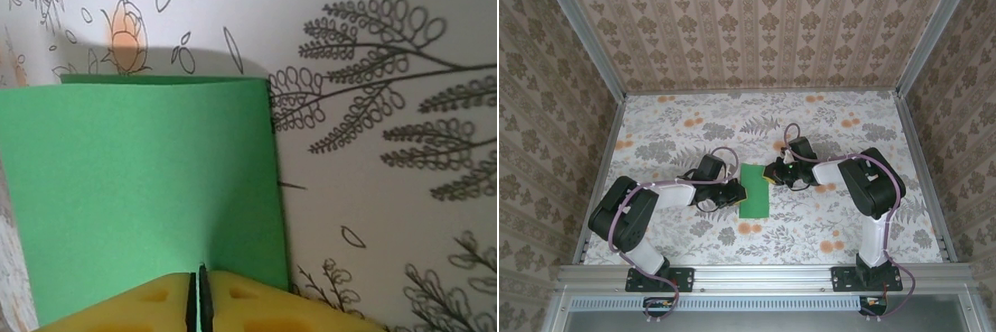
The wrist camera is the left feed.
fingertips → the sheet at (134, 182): 1 inch.
